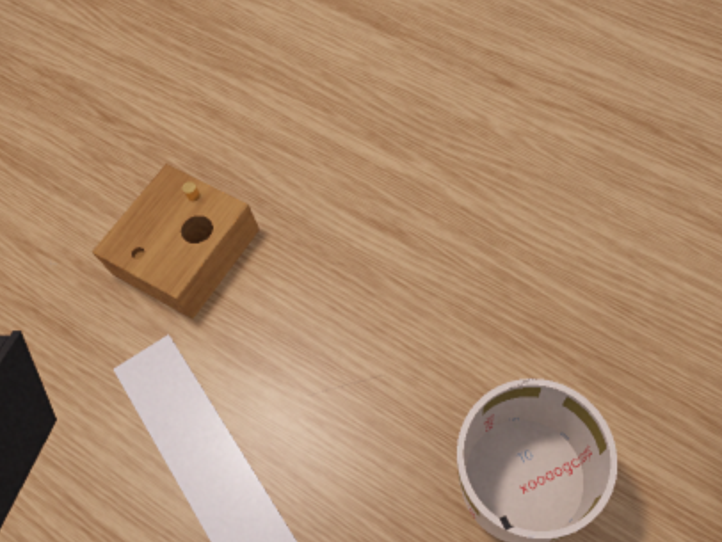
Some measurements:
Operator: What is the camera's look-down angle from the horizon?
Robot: 63°
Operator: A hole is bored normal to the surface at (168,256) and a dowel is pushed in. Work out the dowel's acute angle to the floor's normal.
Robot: 0°
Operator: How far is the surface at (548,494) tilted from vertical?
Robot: 90°
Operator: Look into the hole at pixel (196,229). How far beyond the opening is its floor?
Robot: 2.3 centimetres
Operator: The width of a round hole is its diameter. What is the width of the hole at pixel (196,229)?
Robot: 1.8 centimetres
